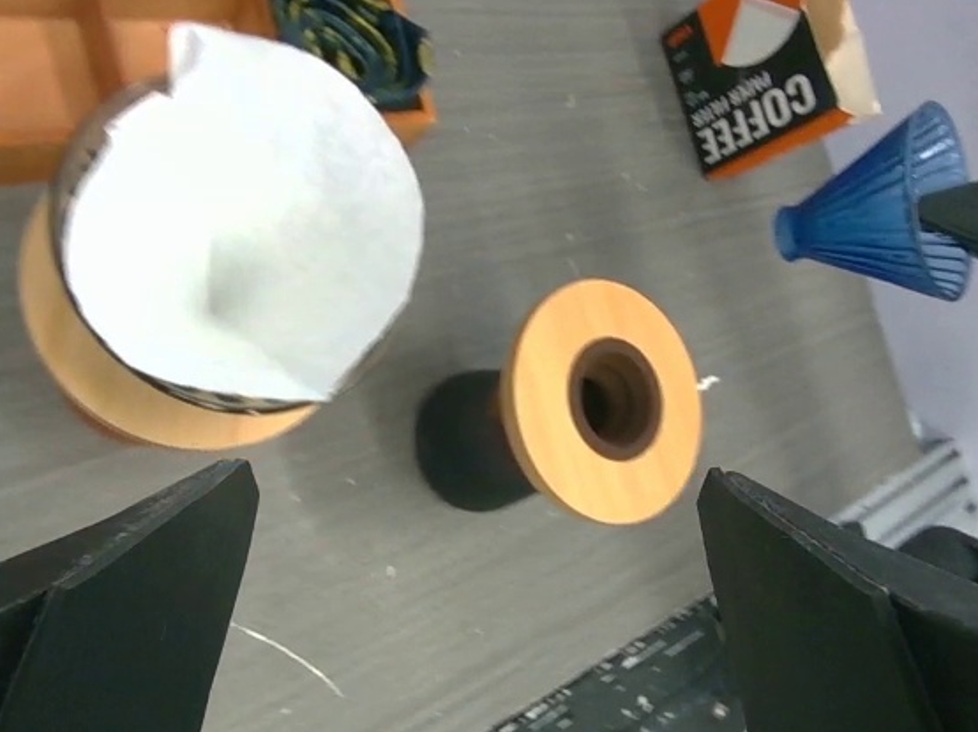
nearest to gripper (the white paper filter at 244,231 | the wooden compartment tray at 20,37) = The white paper filter.
